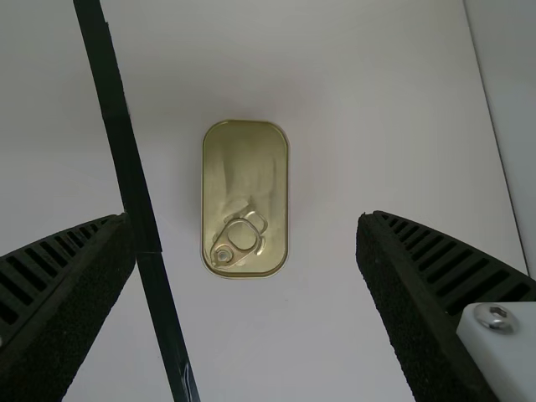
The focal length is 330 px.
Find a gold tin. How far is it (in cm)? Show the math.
Location: (244, 234)
Endpoints: (244, 121), (244, 277)
Size in pixels = 277 - 121 = 156 px
Actual size ≈ 10.0 cm
Distance = focal length * actual size / size in pixels = 330 * 10.0 / 156 = 21.2 cm
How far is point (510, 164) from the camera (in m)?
0.289
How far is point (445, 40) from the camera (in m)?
0.289
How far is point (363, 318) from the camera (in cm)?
26.9
